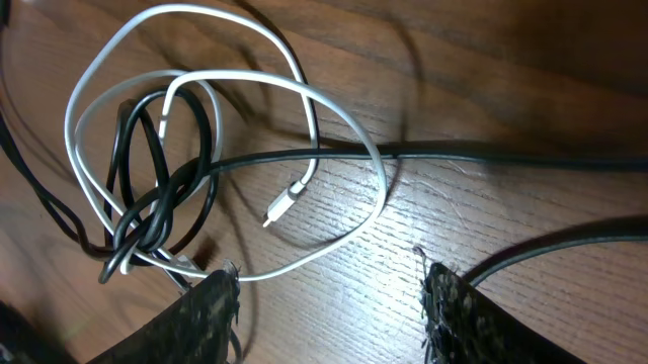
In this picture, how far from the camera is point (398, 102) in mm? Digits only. 125
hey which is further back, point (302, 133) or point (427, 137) point (302, 133)
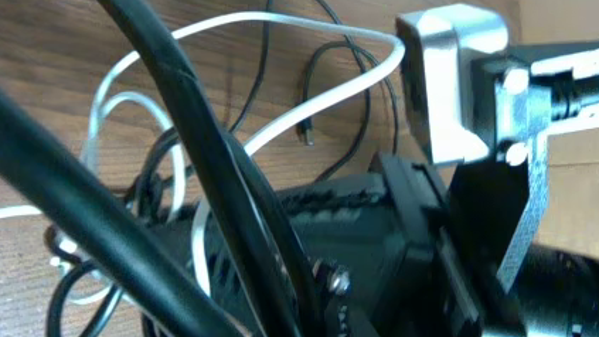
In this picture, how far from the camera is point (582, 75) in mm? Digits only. 111
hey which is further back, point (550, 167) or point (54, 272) point (550, 167)
